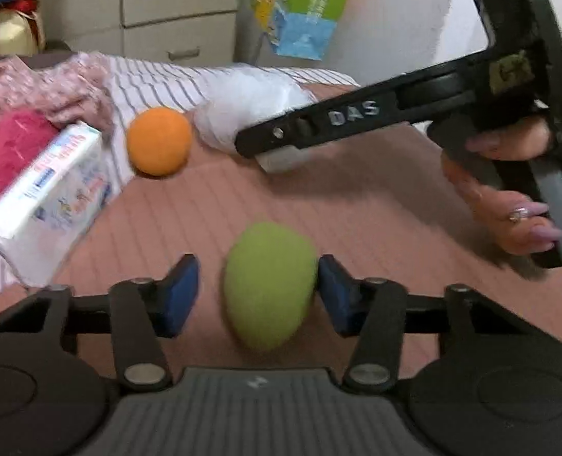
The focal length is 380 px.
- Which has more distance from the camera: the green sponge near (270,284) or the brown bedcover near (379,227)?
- the brown bedcover
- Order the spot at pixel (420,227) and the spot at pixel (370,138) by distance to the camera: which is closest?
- the spot at pixel (420,227)
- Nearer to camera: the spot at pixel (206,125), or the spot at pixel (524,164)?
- the spot at pixel (524,164)
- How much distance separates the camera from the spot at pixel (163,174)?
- 22.1 centimeters
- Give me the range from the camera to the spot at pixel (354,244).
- 21.3 centimeters
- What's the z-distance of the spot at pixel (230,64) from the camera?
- 108.7 centimeters
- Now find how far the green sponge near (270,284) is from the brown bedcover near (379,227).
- 10.5 centimeters
